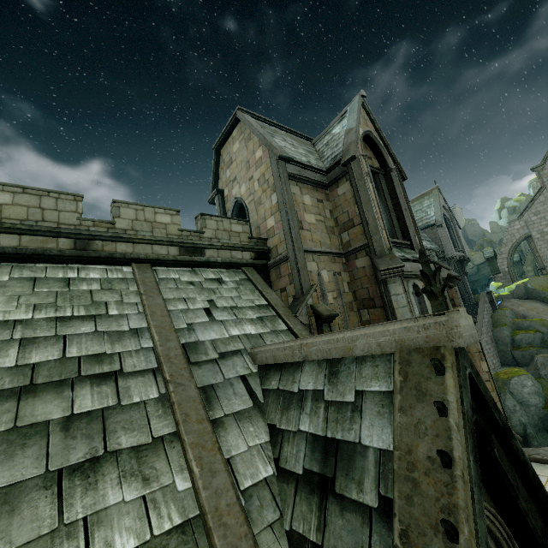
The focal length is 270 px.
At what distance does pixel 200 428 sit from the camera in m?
5.05

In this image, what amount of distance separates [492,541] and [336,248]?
991 cm

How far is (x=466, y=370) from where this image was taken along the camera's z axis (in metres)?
3.40

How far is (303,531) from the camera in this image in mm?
4027

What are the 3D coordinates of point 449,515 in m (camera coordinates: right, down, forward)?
(1.73, 2.39, 2.71)

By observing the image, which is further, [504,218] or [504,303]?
[504,218]

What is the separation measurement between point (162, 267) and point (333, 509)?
8.23 metres

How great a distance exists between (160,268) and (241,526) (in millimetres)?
7552

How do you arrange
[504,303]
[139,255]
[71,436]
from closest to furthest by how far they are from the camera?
[71,436]
[139,255]
[504,303]

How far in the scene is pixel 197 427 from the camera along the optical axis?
504 cm

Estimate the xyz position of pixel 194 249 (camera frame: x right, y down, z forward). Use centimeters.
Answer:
(-298, -92, 1032)

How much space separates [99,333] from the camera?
631 cm

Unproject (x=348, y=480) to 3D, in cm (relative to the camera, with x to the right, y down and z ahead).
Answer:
(104, 287, 380)

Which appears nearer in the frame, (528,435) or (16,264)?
(16,264)

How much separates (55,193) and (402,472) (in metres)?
10.6

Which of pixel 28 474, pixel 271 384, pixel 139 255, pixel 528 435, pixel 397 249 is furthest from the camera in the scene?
pixel 528 435

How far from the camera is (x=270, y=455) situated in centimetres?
520

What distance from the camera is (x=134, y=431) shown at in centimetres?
476

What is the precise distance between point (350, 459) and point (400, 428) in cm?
98

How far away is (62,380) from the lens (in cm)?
511

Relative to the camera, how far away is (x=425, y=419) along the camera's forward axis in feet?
10.7

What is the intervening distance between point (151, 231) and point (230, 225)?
323 centimetres

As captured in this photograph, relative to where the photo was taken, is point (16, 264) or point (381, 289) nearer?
point (16, 264)
